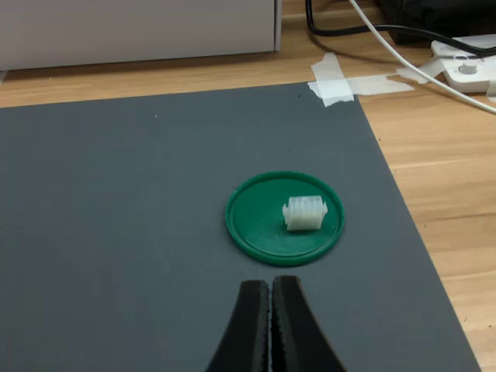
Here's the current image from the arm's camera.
To fill a windowsill from end to end, which would you need a smaller number of, the white terminal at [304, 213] or the green lid? The green lid.
If a lidar swept both from the same distance, which of the white terminal or the green lid would it hit with more beams? The green lid.
